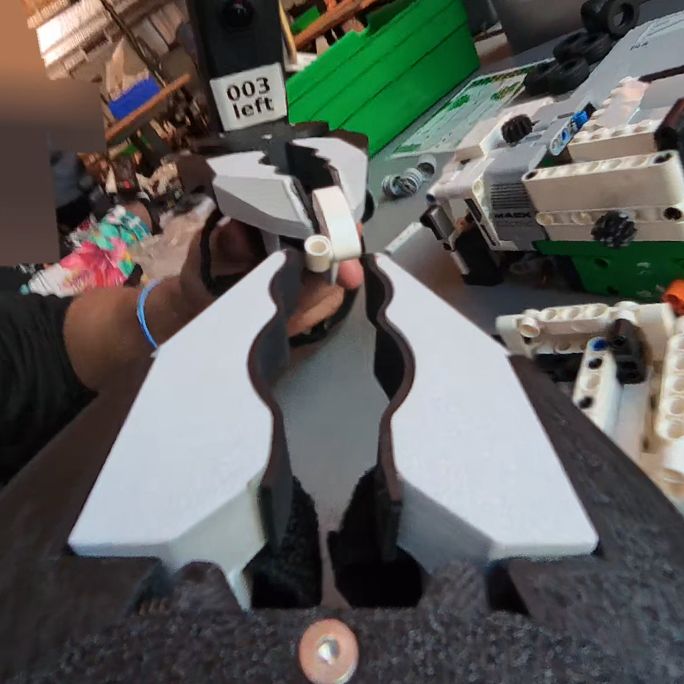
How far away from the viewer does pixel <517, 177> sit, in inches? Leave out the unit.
8.0

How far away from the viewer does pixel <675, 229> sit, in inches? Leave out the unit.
6.6

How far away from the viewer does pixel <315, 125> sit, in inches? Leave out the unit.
9.9

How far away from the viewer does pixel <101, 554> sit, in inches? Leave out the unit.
2.5

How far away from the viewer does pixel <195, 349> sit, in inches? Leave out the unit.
3.8

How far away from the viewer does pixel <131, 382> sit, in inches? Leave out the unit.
3.5

